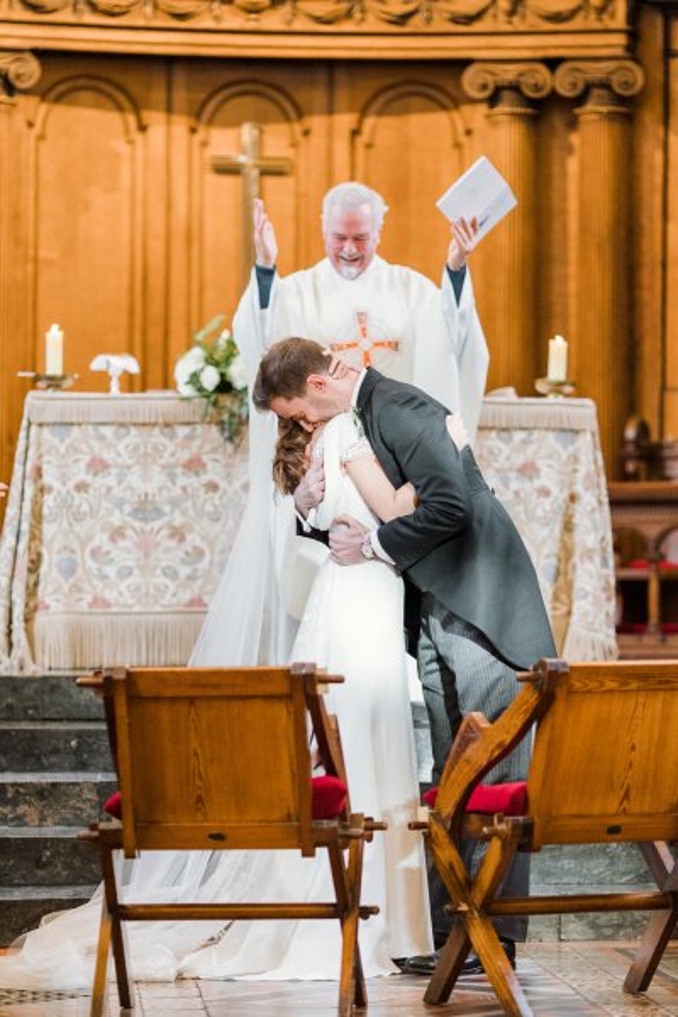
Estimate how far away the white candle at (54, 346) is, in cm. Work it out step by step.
Endpoints: (54, 323), (54, 376)
Real span ≈ 21.7 cm
Span in the image = 376 - 323 = 53 px
Focal length ≈ 2660 px
Depth = focal length * real span / span in the image = 2660 * 21.7 / 53 = 1089.1 cm
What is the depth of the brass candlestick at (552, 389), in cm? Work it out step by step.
Endpoints: (533, 385), (575, 392)
Real span ≈ 17.9 cm
Span in the image = sqrt((575 - 533)^2 + (392 - 385)^2) = 43 px
Depth = focal length * real span / span in the image = 2660 * 17.9 / 43 = 1107.3 cm
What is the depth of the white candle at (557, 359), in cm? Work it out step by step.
Endpoints: (559, 334), (556, 383)
Real span ≈ 20.5 cm
Span in the image = sqrt((559 - 556)^2 + (383 - 334)^2) = 49 px
Depth = focal length * real span / span in the image = 2660 * 20.5 / 49 = 1112.9 cm
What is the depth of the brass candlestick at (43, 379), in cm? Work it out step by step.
Endpoints: (16, 375), (77, 379)
Real span ≈ 25.4 cm
Span in the image = sqrt((77 - 16)^2 + (379 - 375)^2) = 61 px
Depth = focal length * real span / span in the image = 2660 * 25.4 / 61 = 1107.6 cm
